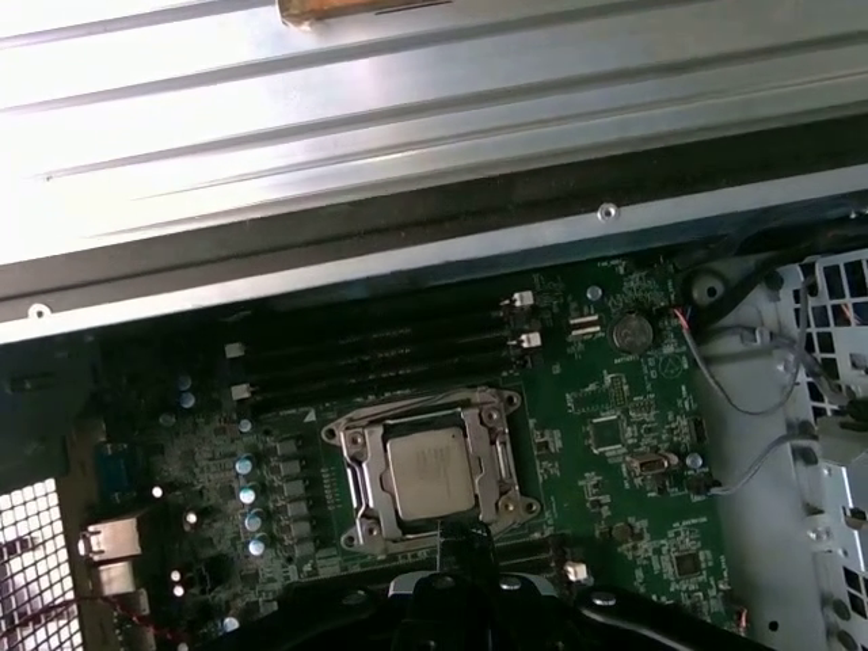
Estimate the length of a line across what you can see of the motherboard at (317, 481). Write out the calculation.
Actual size: about 30.3 cm
Endpoints: (104, 504), (704, 440)
Apparent size = sqrt((704 - 104)^2 + (504 - 440)^2) = 603 px
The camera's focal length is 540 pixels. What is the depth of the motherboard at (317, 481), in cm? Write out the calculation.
Distance = focal length * actual size / apparent size = 540 * 30.3 / 603 = 27.1 cm
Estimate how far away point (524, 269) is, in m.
0.274
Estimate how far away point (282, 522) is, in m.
0.273
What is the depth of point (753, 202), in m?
0.129
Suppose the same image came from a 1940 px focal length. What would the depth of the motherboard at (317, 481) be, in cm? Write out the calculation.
Distance = focal length * actual size / apparent size = 1940 * 30.3 / 603 = 97.5 cm
